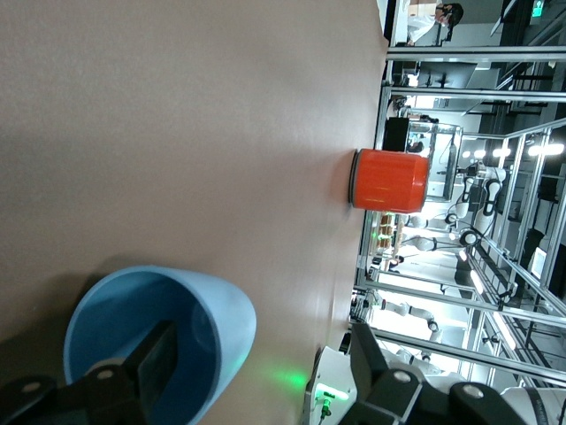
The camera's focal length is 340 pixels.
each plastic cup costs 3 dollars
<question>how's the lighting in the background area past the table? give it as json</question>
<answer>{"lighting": "bright white artificial lights, with some darker areas around them"}</answer>
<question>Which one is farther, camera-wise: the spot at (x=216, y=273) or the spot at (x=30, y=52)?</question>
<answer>The spot at (x=216, y=273)</answer>
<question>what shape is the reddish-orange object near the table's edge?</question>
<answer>roughly cylindrical, like a cup</answer>
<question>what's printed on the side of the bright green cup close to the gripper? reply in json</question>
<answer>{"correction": "the cup close to the gripper is light blue, not bright green, and no print is visible on it"}</answer>
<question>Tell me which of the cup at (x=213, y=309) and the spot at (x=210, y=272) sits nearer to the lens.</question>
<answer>The cup at (x=213, y=309)</answer>
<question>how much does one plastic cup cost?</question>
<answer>one plastic cup costs 3 dollars.</answer>
